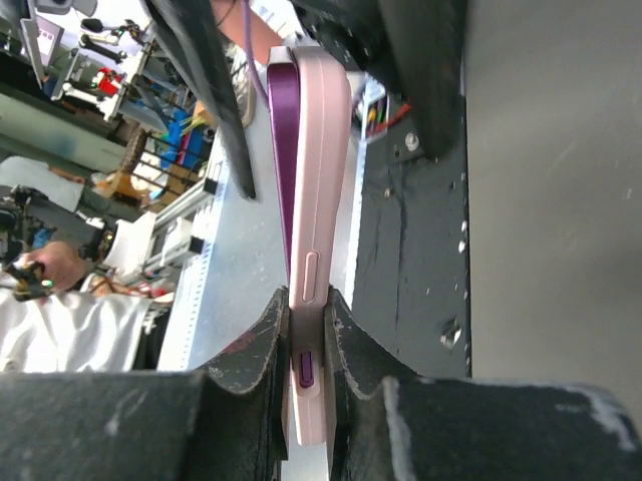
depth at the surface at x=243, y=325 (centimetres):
50.8
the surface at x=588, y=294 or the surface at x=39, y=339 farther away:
surface at x=39, y=339
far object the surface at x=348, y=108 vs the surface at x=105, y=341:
surface at x=105, y=341
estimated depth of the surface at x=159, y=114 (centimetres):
331.1
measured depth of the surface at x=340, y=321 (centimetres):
11.0
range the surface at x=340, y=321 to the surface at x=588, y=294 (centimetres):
19.2
